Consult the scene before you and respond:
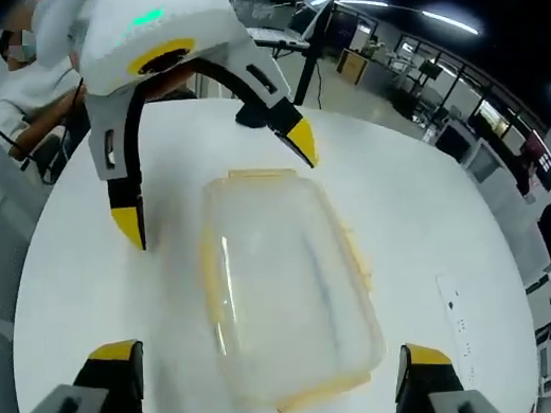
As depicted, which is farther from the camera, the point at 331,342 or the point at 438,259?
the point at 438,259

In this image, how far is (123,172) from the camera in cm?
12.1

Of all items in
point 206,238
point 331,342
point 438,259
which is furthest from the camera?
point 438,259

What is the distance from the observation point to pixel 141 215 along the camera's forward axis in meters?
0.146

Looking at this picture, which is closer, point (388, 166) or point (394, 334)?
point (394, 334)

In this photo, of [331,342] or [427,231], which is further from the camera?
[427,231]

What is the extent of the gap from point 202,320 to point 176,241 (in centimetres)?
8.8

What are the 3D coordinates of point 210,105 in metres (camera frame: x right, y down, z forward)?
(-0.136, -0.222, 0.433)

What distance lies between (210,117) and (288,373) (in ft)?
1.396

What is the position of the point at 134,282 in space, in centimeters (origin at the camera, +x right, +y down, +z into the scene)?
(-13.8, 7.0, 17.7)

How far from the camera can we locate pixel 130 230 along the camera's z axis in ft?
0.470

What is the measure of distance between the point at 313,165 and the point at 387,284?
17.3cm

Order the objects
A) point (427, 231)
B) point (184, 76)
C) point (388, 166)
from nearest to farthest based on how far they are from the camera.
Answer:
point (184, 76) < point (427, 231) < point (388, 166)

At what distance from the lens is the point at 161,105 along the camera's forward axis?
411mm

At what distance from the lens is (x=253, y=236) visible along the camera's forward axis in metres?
0.242

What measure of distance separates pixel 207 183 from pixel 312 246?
15.3cm

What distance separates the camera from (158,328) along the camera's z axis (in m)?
0.156

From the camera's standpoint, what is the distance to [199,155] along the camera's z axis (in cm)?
31.5

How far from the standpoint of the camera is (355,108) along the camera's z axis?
2645 mm

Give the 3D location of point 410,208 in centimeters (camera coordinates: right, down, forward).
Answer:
(24.6, -0.5, 35.6)

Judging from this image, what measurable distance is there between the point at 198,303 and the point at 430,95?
5033 mm

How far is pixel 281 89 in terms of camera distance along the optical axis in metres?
0.140

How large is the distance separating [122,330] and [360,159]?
45.7 cm
